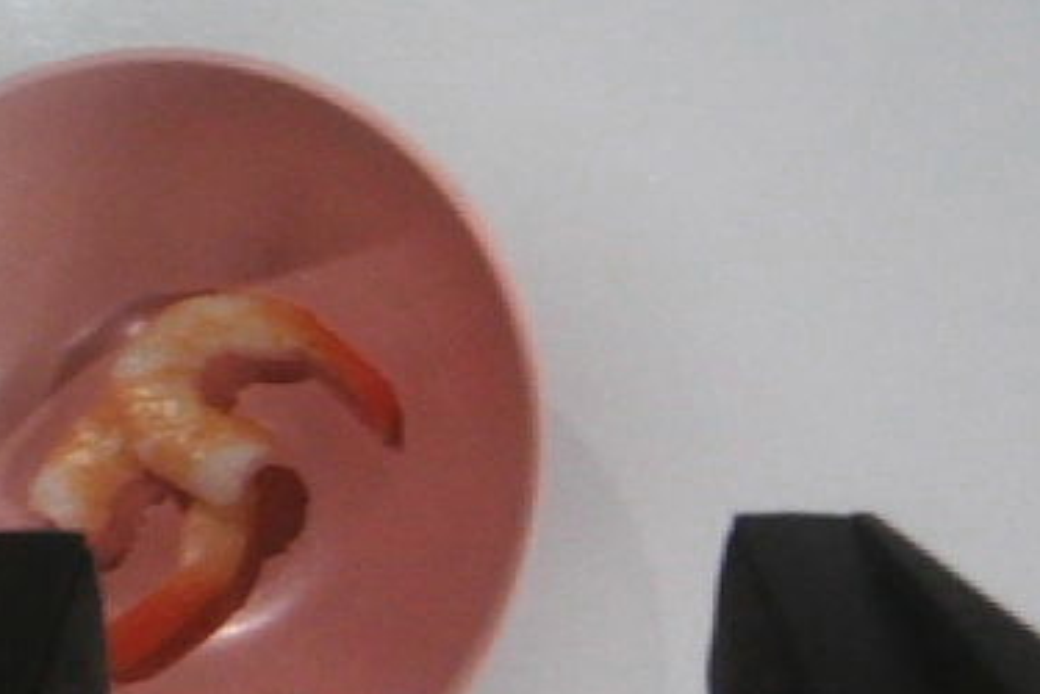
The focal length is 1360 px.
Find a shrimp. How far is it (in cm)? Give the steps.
Position in the image: (170, 428)
Edges: (108, 388), (258, 536)
Apparent size = √((258 - 108)² + (536 - 388)²) = 211 px
Actual size ≈ 4.0 cm
Depth = focal length × actual size / apparent size = 1360 × 4.0 / 211 = 25.8 cm
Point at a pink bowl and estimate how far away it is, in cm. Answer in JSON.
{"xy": [95, 184], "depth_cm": 25.2}
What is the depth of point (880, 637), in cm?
8.7
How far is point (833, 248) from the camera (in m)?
0.285
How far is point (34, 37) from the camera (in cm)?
30.0
